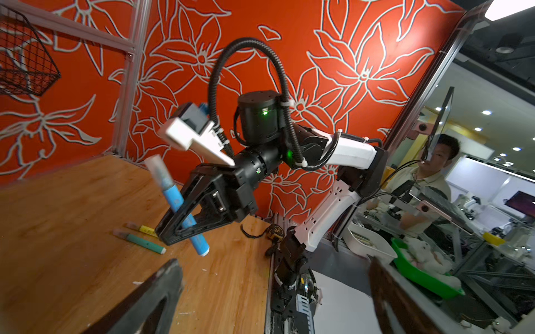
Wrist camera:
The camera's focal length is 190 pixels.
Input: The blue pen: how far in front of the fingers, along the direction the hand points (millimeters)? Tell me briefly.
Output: Around 117 mm to go.
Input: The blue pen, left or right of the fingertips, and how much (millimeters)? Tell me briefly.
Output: Best guess: 122 mm to the left.
